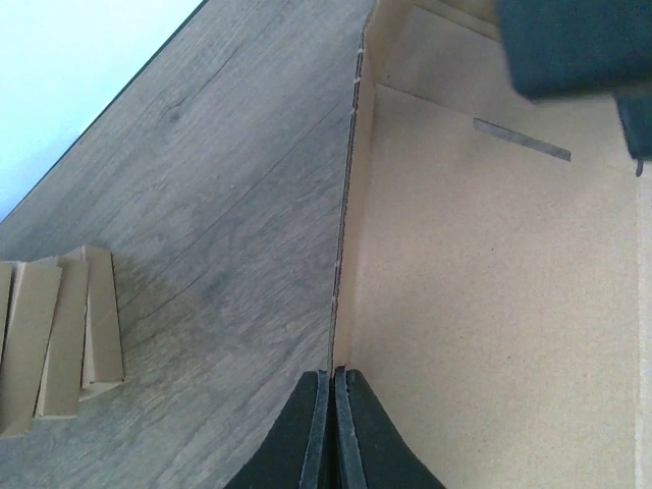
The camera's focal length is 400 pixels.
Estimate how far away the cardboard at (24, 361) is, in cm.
29.4
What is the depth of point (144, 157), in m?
0.420
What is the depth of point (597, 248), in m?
0.140
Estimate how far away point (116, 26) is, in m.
0.432
